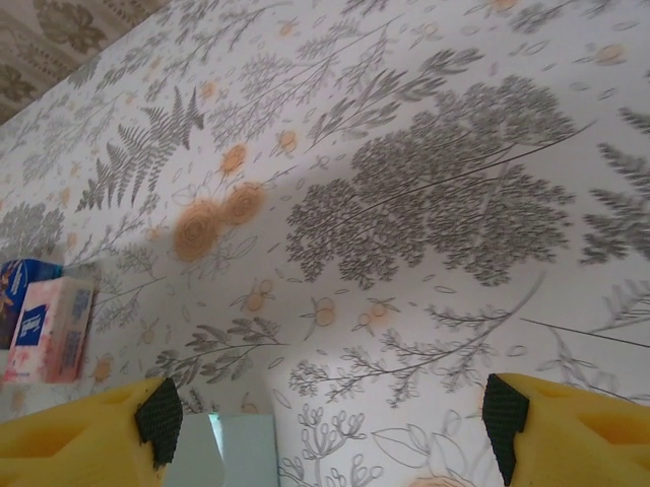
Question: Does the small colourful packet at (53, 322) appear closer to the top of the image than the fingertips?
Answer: yes

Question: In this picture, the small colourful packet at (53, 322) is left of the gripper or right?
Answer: left

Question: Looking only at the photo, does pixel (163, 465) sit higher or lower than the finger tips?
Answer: lower

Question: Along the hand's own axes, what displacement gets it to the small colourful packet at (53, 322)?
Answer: 19.4 cm to the left; 9.6 cm down; 15.9 cm forward

